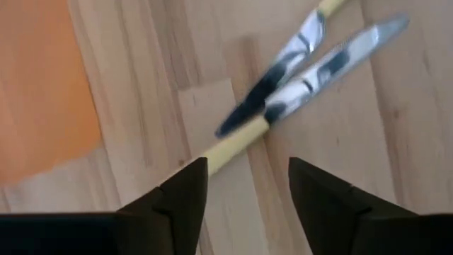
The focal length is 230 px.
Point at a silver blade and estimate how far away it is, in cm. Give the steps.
Location: (348, 55)
Opposite edges: (265, 115), (403, 15)
Size in the image = √((403 - 265)² + (115 - 15)²) = 170 px
Real size ≈ 10.7 cm
Depth = focal length × real size / size in the image = 230 × 10.7 / 170 = 14.5 cm
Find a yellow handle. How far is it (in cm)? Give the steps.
Location: (233, 144)
Opposite edges: (228, 136), (240, 151)
Size in the image = √((240 - 228)² + (151 - 136)²) = 19 px
Real size ≈ 1.4 cm
Depth = focal length × real size / size in the image = 230 × 1.4 / 19 = 16.9 cm
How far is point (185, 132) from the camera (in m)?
0.175
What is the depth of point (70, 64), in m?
0.185
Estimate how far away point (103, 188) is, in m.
0.193
